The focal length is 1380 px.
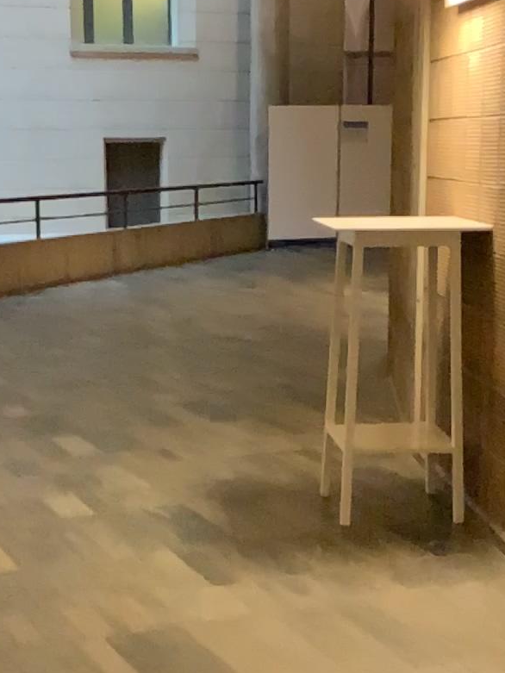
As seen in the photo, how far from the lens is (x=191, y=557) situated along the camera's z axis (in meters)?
4.90

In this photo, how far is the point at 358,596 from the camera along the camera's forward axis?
4.54 metres

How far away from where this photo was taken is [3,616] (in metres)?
4.31

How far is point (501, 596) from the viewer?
15.0 feet
